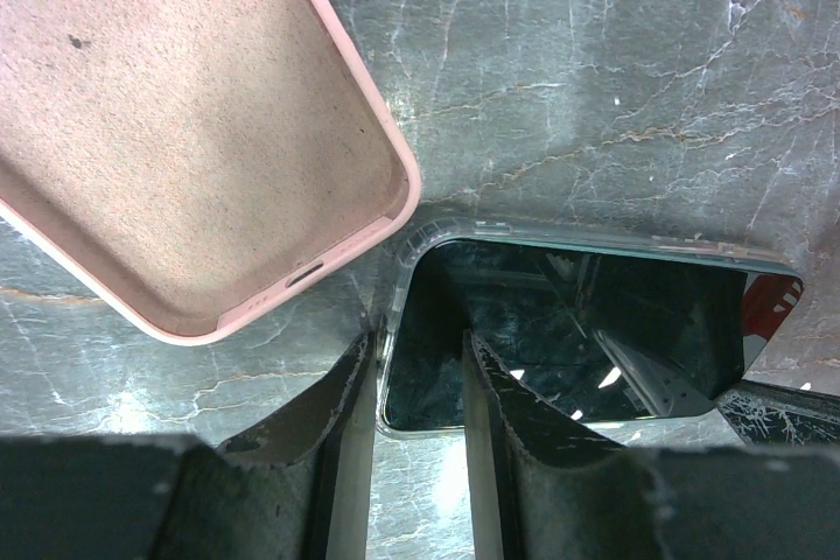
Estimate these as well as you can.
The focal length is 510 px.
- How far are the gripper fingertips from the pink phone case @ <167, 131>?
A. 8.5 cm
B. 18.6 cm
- A
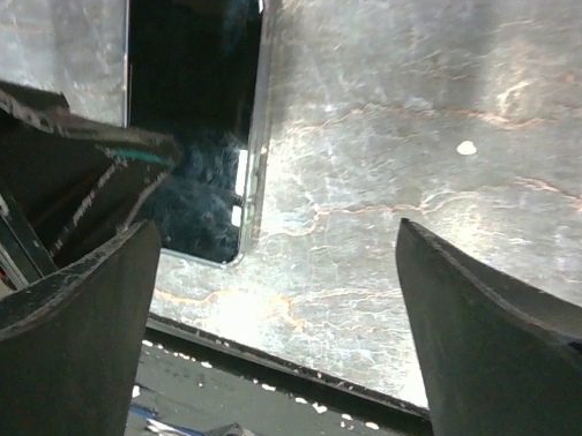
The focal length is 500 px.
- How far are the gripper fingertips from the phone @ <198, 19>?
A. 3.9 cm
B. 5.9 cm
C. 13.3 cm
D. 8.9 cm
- C
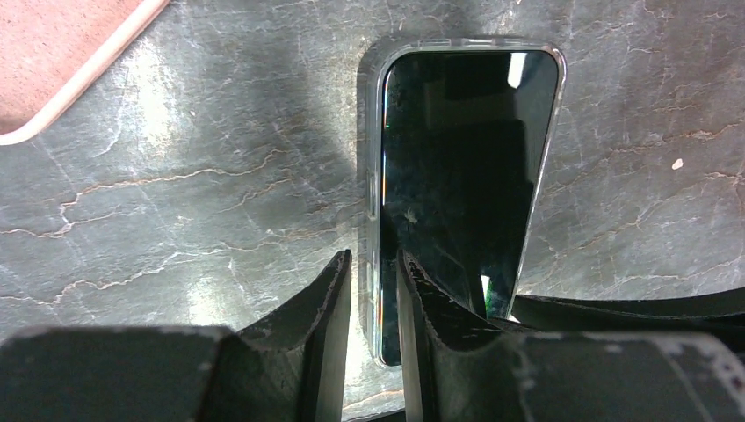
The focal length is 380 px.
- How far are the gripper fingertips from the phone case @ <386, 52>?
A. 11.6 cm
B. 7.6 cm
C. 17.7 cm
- B
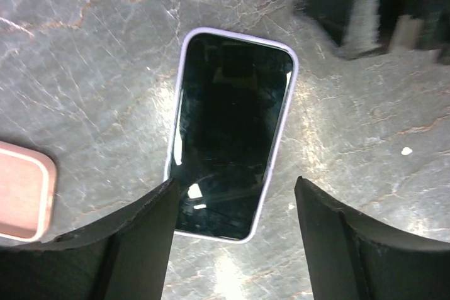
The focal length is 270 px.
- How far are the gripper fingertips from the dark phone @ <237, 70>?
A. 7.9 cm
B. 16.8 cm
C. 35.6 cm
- A
